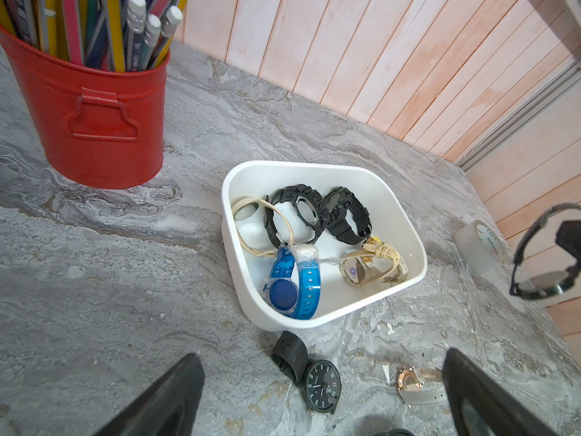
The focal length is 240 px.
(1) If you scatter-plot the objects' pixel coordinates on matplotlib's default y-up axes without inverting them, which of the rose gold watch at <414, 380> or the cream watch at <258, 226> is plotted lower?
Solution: the cream watch
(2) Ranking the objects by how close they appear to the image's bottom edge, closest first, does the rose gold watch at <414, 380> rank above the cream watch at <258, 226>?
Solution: yes
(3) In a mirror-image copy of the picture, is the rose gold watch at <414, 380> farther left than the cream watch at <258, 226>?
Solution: yes
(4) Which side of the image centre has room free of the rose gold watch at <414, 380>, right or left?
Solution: left
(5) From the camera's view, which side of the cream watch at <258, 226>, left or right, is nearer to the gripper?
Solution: right
